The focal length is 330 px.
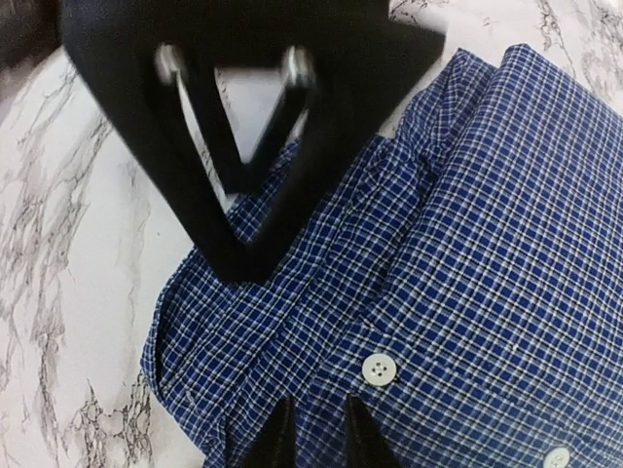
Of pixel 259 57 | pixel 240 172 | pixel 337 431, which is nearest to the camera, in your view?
pixel 259 57

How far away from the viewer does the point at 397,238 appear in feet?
0.481

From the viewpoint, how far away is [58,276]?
0.595 feet

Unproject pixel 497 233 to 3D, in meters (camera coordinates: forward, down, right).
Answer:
(0.123, -0.003, 0.075)

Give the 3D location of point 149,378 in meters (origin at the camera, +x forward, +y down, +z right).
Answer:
(0.142, 0.070, -0.086)

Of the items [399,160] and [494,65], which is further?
[494,65]

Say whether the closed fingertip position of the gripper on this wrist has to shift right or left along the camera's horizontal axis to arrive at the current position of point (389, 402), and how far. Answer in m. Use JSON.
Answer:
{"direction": "right", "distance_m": 0.026}

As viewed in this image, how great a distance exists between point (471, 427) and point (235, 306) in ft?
0.397

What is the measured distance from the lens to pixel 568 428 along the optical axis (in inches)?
3.85

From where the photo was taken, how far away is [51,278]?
0.182 meters

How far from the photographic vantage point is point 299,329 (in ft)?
0.494

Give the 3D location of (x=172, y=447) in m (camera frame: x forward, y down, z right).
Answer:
(0.152, 0.119, -0.084)

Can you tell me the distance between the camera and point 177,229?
0.177 metres

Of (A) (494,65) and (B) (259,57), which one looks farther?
(A) (494,65)

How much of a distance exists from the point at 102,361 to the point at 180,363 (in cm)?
7.0

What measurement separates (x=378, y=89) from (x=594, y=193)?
13.9cm

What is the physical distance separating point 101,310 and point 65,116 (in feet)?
0.578

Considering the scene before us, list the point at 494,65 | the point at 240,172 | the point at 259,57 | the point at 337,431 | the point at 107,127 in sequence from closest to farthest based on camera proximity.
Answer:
the point at 259,57, the point at 337,431, the point at 240,172, the point at 494,65, the point at 107,127

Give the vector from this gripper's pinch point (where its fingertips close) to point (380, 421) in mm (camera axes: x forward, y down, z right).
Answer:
(17, 15, 23)

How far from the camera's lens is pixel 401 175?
150 mm

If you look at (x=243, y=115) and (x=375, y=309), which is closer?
(x=375, y=309)

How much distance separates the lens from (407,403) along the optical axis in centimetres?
11.0

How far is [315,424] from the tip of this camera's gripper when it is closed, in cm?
2.7

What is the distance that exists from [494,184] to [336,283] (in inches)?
3.30

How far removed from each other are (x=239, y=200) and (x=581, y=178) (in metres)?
0.173

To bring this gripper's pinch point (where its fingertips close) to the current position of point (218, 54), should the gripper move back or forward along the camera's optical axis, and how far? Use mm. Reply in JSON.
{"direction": "back", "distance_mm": 45}

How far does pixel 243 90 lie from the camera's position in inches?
7.52
